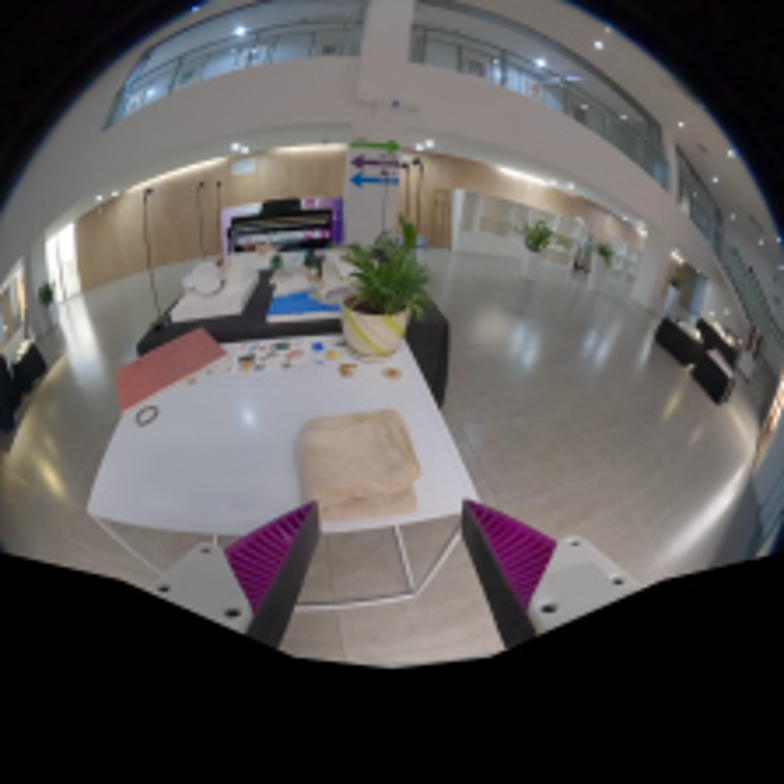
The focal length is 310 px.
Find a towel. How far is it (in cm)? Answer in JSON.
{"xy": [358, 467], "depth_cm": 49.1}
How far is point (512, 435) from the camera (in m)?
1.797
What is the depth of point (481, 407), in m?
1.990
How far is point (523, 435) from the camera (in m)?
1.805
